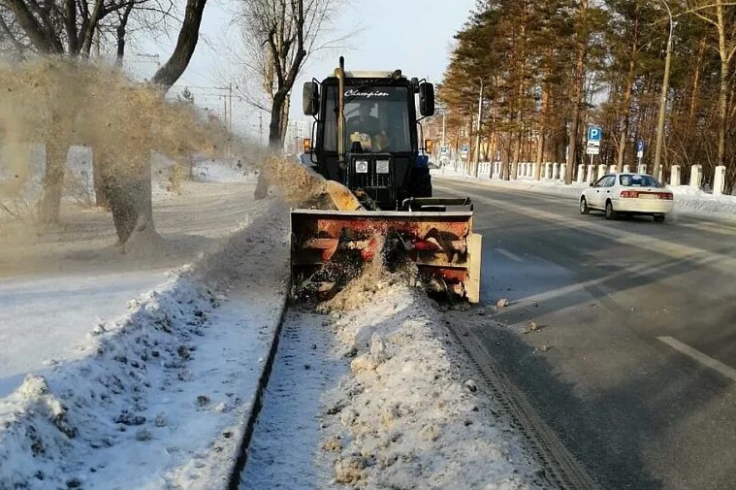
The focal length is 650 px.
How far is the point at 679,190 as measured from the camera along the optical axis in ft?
109

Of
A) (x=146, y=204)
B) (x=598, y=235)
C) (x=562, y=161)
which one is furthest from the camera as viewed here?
(x=562, y=161)

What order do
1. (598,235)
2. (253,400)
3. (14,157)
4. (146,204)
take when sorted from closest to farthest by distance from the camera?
1. (253,400)
2. (14,157)
3. (146,204)
4. (598,235)

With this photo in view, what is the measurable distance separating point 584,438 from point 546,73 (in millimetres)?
48859

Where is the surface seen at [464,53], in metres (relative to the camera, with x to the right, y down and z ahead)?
(9.11, -18.13, 61.07)

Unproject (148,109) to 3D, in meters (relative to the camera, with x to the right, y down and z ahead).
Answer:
(-3.05, -1.89, 9.06)

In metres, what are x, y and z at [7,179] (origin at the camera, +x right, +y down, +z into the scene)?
(-4.88, -0.88, 8.84)

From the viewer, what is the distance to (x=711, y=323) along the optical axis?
7426 mm

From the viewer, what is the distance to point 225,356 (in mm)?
5735

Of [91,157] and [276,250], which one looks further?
[276,250]

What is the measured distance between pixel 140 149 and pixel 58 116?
3.62 feet

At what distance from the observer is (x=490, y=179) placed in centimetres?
6027

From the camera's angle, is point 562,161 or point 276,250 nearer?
point 276,250

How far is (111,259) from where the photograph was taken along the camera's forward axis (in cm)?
1021

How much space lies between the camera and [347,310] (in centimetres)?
753

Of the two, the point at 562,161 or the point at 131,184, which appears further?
the point at 562,161

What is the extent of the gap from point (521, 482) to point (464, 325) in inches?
151

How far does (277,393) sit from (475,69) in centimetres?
5877

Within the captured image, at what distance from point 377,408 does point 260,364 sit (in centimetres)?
135

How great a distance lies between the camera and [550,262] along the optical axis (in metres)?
11.6

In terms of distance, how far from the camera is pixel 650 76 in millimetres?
46807

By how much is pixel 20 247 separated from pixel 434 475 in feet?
28.4

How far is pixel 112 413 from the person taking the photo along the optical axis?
4338 millimetres
